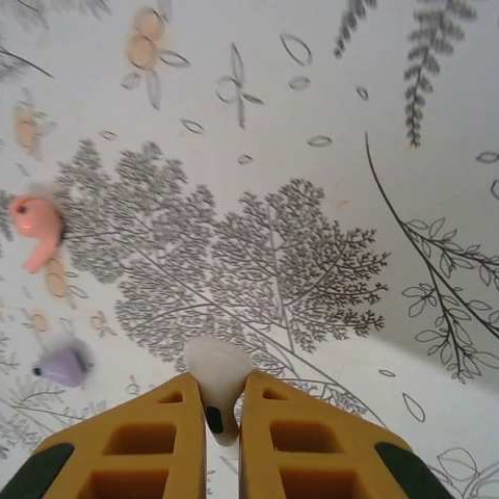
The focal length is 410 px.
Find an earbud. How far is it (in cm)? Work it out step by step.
Position in the image: (35, 217)
Opposite edges: (23, 235), (61, 224)
Size in the image = sqrt((61 - 23)^2 + (235 - 224)^2) = 40 px
True size: about 1.4 cm
Depth = focal length * true size / size in the image = 410 * 1.4 / 40 = 14.3 cm
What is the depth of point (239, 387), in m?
0.088
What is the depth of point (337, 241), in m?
0.109
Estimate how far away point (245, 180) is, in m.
0.117
